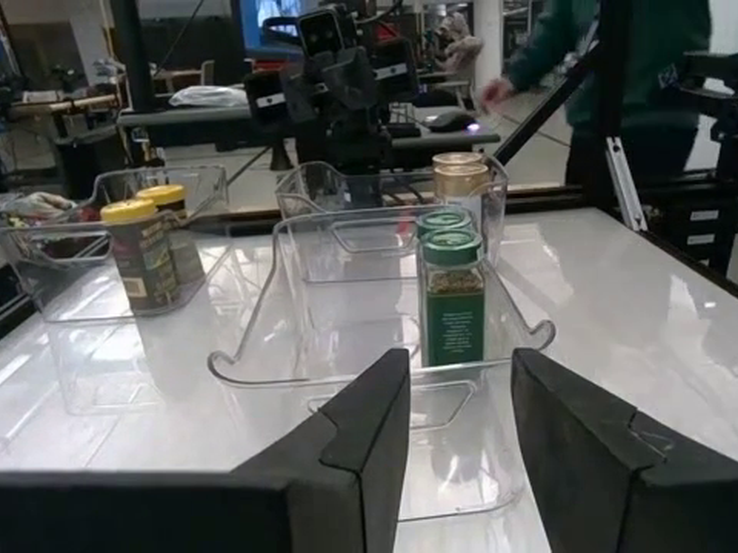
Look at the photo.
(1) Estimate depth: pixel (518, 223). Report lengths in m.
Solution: About 0.701 m from the camera.
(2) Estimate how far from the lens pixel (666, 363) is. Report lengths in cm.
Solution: 36.6 cm from the camera.
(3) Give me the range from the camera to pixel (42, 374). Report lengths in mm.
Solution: Somewhere near 449 mm.
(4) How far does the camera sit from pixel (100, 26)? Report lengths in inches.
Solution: The depth is 177.3 in.
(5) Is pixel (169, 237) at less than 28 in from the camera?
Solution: Yep.
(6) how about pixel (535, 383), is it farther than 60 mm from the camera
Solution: Yep.
